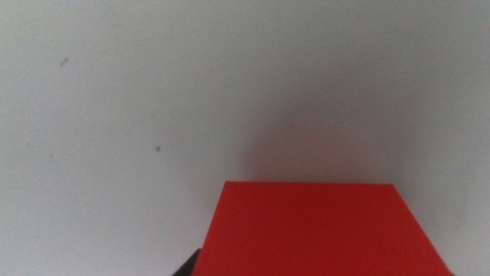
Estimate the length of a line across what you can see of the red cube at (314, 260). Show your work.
True size ~ 5.4 cm
Edges: (197, 260), (442, 260)
Size in the image = 442 - 197 = 245 px
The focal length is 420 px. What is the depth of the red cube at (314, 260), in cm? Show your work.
Distance = focal length * true size / size in the image = 420 * 5.4 / 245 = 9.3 cm
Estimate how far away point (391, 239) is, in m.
0.104
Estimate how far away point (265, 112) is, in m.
0.135
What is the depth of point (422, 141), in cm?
13.8
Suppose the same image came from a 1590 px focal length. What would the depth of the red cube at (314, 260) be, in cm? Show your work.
Distance = focal length * true size / size in the image = 1590 * 5.4 / 245 = 35.0 cm
